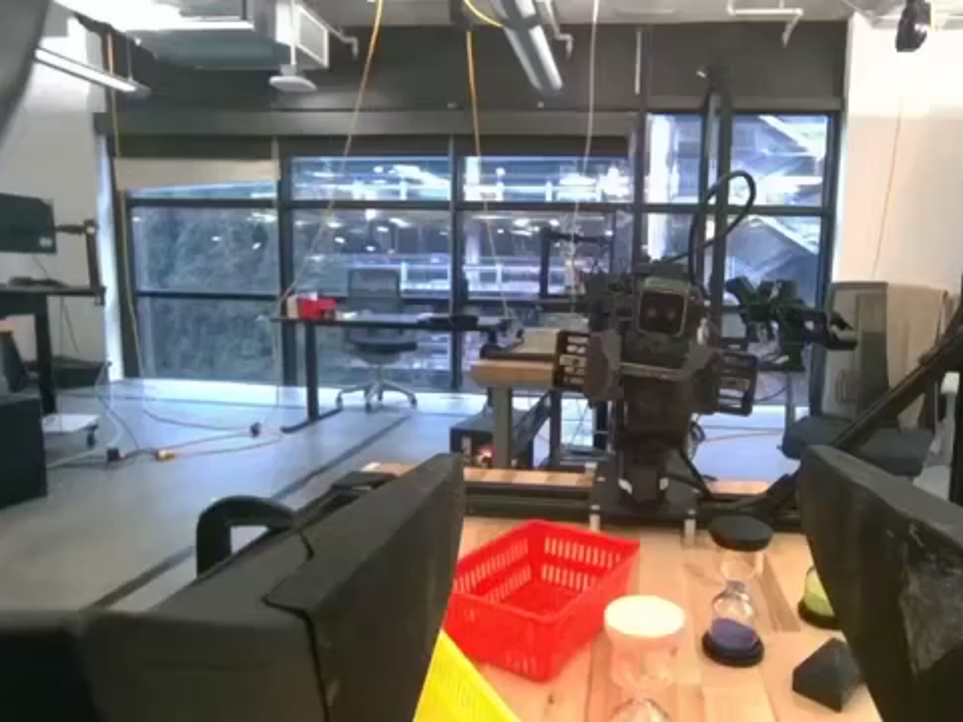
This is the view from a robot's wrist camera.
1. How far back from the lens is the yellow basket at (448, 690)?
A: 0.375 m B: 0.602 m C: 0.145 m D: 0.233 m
A
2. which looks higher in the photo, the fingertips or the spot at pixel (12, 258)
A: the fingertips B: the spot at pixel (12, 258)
B
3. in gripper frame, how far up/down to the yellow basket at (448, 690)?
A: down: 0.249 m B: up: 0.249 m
A
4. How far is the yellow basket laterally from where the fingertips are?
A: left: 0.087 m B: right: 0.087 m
A
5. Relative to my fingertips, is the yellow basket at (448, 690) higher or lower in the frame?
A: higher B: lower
B
